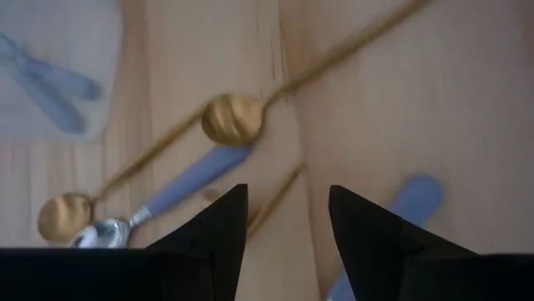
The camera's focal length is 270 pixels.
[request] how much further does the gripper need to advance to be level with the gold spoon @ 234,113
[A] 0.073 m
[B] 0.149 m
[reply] A
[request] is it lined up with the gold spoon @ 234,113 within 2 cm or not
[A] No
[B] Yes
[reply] A
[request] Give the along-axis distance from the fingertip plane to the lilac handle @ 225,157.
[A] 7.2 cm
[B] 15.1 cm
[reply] A
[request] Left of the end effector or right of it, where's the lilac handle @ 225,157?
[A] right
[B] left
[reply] B
